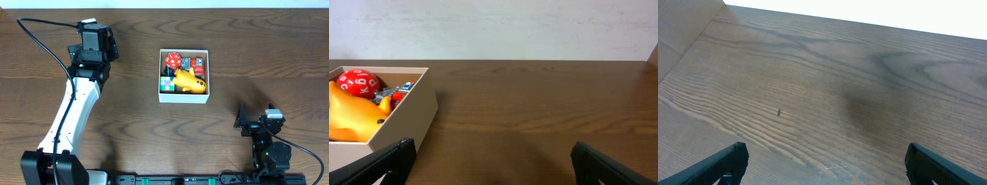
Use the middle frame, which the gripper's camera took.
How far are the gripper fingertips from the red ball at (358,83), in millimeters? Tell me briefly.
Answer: Measured at the fingertips, my distance to the red ball at (358,83) is 324 millimeters.
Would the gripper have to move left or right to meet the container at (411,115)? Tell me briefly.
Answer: From the hand's current position, the container at (411,115) is to the left.
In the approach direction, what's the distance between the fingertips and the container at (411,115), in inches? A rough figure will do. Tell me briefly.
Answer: The along-axis distance from the fingertips to the container at (411,115) works out to 6 inches.
